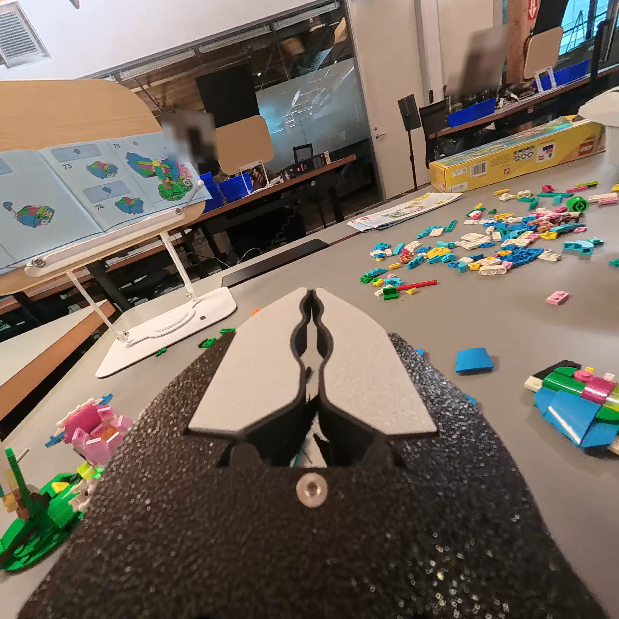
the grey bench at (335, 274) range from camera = 421mm
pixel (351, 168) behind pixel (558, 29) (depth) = 2056mm
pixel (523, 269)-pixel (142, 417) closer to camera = Pixel (142, 417)
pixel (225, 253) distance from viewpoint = 2053mm
